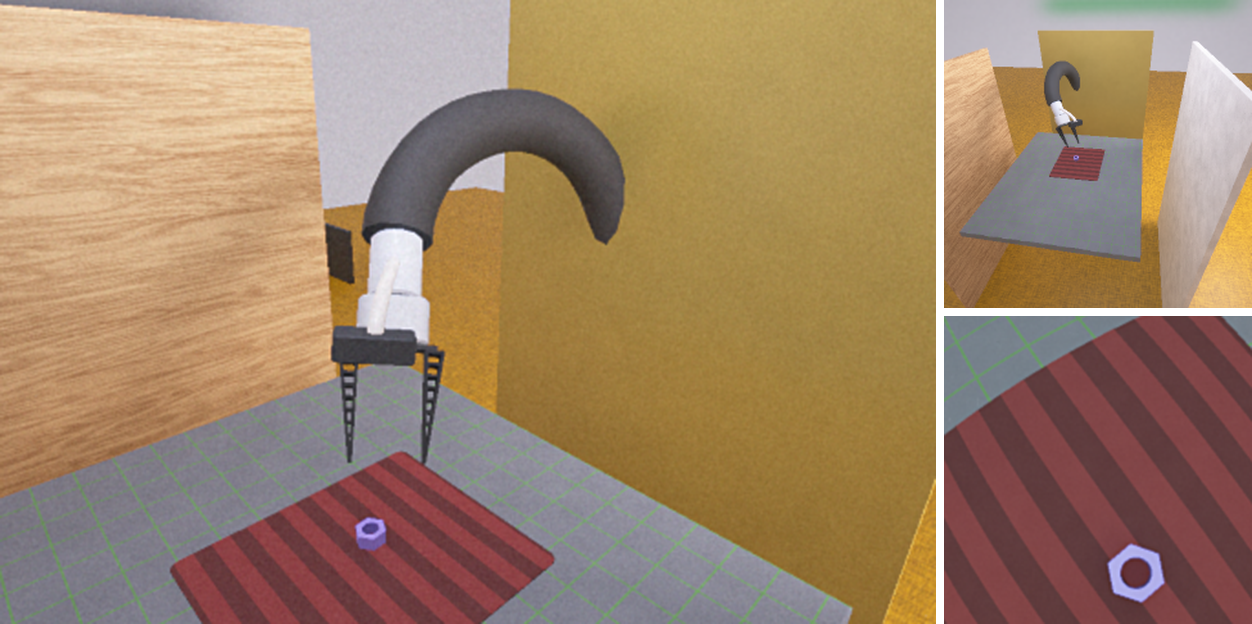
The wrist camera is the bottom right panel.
Estimate how far from the lens the nut located at (1148, 587) is. Answer in cm. Leave out the unit.
16.4
Estimate how far from the lens the spot at (1205, 524) is. Answer in cm. Leave out the unit.
18.4
Estimate how far from the lens the spot at (1079, 602) is. Answer in cm. Leave out the unit.
17.6
